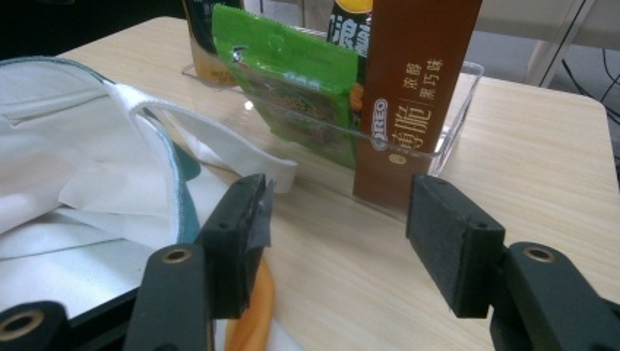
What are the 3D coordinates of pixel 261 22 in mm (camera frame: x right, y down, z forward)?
(-31, -100, 204)

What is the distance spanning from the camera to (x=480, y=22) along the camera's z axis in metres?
1.37

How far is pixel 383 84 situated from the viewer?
0.20 metres

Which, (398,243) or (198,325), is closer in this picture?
(198,325)

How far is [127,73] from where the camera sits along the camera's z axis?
488mm

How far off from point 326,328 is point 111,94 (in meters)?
0.18

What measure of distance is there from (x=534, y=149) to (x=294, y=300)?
29.3 centimetres

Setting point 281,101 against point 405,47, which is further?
point 281,101

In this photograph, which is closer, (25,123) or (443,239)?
(443,239)

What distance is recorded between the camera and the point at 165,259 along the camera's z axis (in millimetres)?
64

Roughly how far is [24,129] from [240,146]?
193mm

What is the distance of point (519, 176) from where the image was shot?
304 millimetres

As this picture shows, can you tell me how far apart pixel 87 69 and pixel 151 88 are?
32.4 centimetres

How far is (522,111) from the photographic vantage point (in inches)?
15.00

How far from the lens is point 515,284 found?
6.2 centimetres

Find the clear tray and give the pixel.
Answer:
[445, 149]

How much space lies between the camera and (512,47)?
6.601 ft

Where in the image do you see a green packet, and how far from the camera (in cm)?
[307,91], 21.1 cm

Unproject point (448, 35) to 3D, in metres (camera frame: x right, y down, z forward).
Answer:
(0.072, -0.073, 0.163)
